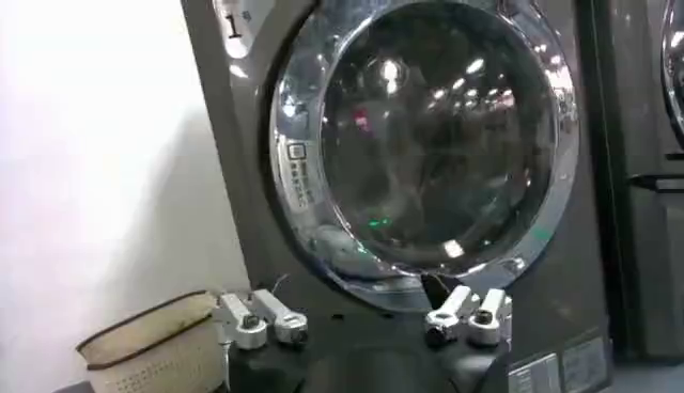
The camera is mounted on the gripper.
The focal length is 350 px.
camera distance: the spot at pixel (192, 24) less than the spot at pixel (557, 346)?
(A) No
(B) Yes
(B)
What is the distance between the camera and the spot at pixel (52, 300)?
(A) 319mm
(B) 1149mm
(C) 605mm
(D) 168mm
(B)
What's the depth of the spot at pixel (103, 155) in this frame?
(A) 570mm
(B) 2490mm
(C) 1191mm
(D) 5208mm
(C)
For this image, determine the depth of the spot at pixel (184, 139).
(A) 424mm
(B) 1271mm
(C) 734mm
(B)
